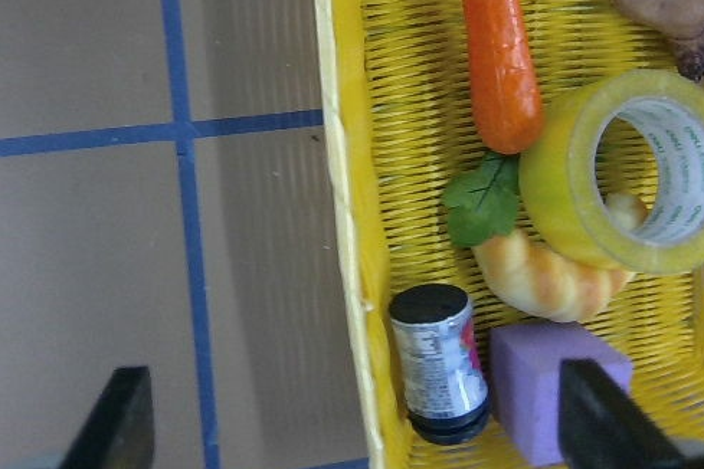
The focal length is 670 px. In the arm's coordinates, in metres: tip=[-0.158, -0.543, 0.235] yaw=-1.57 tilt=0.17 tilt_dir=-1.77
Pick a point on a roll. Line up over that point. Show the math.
Roll: pixel (690, 134)
Spot straight below the gripper: (252, 176)
Offset right in the image ≈ 0.241 m
Offset up in the image ≈ 0.022 m
Image right, in the arm's axes = (cos(yaw), sin(yaw)) = (cos(-1.57), sin(-1.57)) = (0.001, -1.000)
Image up, in the arm's axes = (-sin(yaw), cos(yaw)) = (1.000, 0.001)
Move = offset right · image right + offset up · image up = 0.241 · (0.001, -1.000) + 0.022 · (1.000, 0.001) = (0.022, -0.241) m
Goal = tip + move = (-0.158, -0.543) + (0.022, -0.241) = (-0.136, -0.784) m
Distance to move = √(0.022² + (-0.241)²) = 0.242 m
Lined up to begin with (within 0.02 m)? 0.242 ≥ 0.02, so no
